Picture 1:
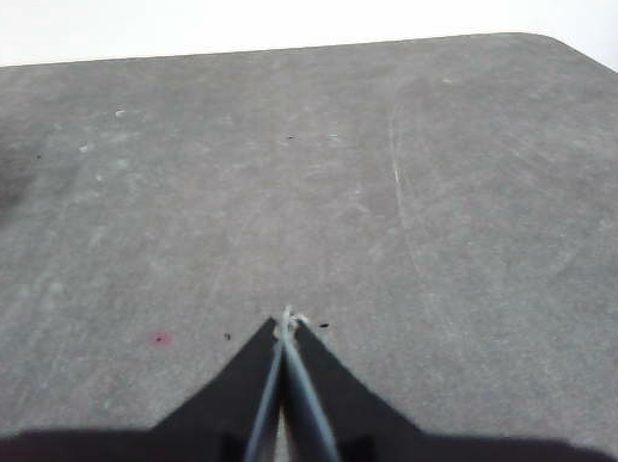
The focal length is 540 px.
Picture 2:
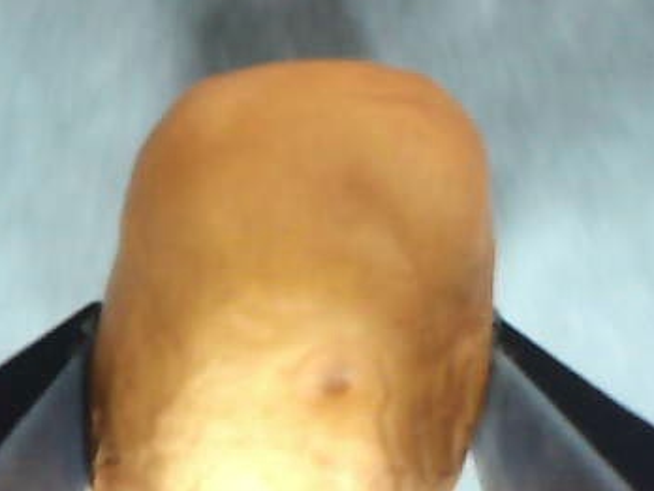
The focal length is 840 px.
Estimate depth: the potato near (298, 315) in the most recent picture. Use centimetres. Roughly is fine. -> ~9 cm.
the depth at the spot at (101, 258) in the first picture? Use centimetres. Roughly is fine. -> ~35 cm.
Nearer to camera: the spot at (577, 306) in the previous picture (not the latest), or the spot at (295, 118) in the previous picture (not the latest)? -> The spot at (577, 306) in the previous picture (not the latest).
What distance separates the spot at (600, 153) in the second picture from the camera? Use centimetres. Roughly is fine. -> ~16 cm.
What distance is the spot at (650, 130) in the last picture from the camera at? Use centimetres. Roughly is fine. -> ~15 cm.
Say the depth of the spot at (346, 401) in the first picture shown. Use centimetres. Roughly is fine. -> ~9 cm.
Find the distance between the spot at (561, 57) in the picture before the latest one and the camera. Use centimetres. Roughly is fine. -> ~67 cm.
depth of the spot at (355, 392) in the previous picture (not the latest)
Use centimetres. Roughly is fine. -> ~9 cm.
